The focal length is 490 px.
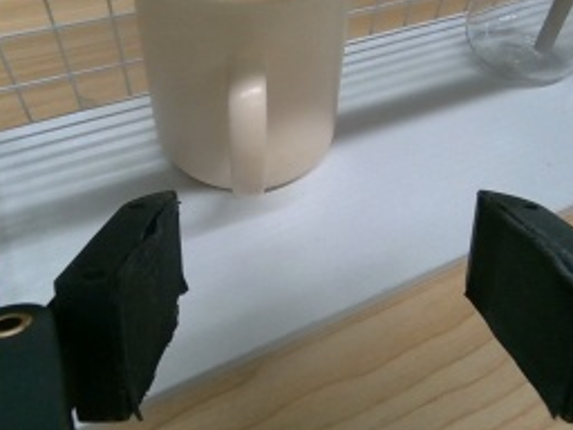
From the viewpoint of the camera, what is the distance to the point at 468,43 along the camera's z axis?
0.976ft

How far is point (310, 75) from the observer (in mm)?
174

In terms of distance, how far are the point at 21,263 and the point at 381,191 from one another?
6.11 inches

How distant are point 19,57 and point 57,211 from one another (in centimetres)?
14.3

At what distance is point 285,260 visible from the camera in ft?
0.652

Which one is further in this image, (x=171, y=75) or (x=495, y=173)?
(x=495, y=173)

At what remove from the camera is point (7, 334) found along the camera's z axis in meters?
0.063

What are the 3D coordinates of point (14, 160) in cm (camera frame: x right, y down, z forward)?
(-12.7, -2.6, 22.2)

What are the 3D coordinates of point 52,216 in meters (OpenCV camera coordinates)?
(-0.100, 0.000, 0.205)

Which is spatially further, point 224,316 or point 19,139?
point 19,139

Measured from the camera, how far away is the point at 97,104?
0.264 m

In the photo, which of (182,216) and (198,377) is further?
(182,216)

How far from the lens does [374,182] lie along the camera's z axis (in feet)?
0.742

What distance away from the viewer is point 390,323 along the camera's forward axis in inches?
7.98

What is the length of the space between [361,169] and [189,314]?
0.343 feet

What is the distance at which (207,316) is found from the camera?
0.598 feet

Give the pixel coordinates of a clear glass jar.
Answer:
(562,19)

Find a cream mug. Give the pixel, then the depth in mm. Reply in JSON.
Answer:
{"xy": [240, 52], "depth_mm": 156}

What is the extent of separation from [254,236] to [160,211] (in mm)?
115
